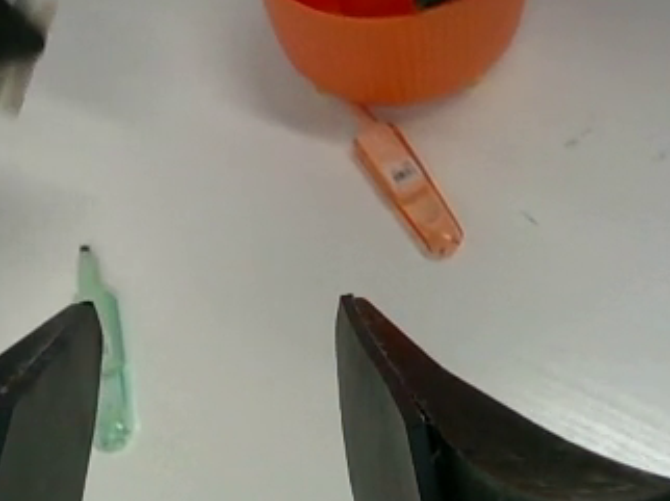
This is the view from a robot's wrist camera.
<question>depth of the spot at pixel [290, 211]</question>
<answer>0.456 meters</answer>
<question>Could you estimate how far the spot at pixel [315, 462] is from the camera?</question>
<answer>0.397 meters</answer>
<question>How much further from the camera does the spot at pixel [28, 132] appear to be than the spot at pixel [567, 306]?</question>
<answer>0.089 meters</answer>
